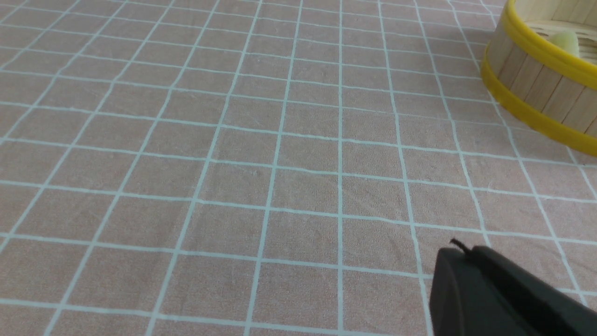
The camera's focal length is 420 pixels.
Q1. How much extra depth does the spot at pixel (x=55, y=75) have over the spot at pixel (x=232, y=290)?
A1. 12.5 cm

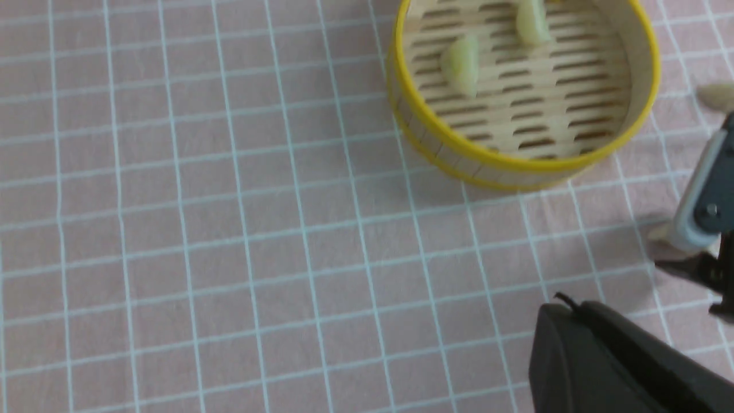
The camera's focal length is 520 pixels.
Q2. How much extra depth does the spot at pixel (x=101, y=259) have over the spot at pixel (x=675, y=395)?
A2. 34.5 cm

